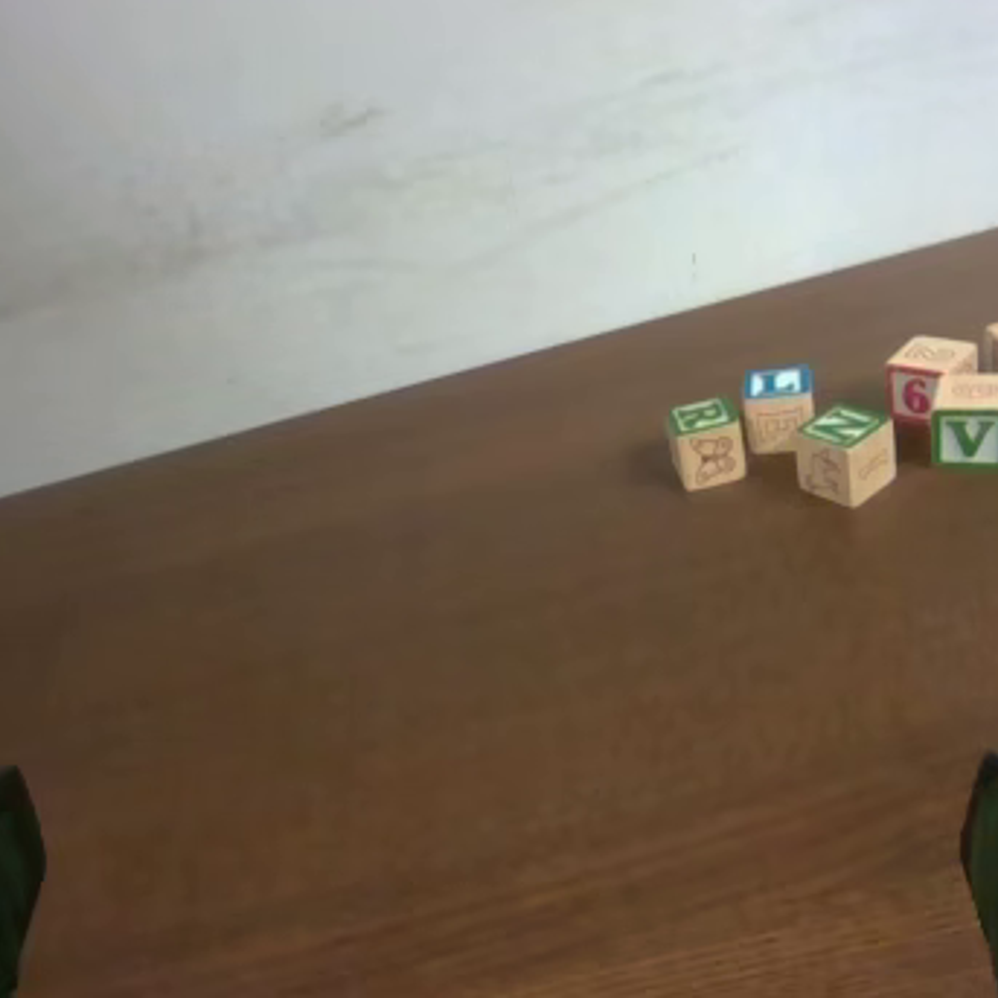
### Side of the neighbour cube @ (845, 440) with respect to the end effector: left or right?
right

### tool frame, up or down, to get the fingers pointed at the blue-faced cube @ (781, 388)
down

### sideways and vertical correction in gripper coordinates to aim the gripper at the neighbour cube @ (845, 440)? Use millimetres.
right 140mm / down 87mm

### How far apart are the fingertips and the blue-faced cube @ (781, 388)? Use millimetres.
378mm

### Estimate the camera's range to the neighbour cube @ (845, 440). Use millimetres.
393mm

